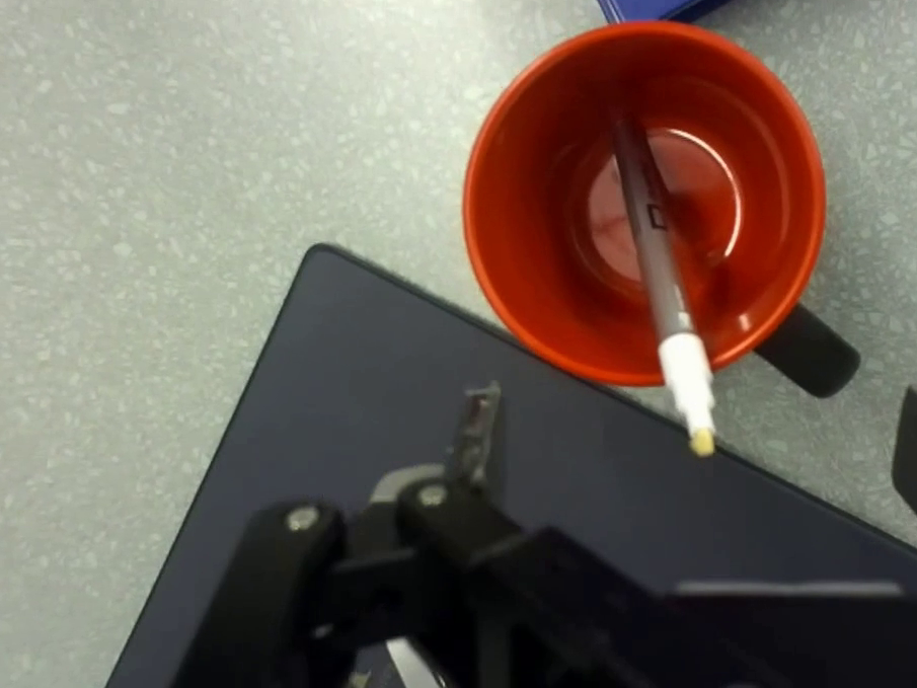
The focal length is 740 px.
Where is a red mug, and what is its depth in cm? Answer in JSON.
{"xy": [661, 71], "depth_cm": 19.9}
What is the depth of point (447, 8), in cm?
26.9
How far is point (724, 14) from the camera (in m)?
0.25
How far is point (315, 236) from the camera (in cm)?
29.1
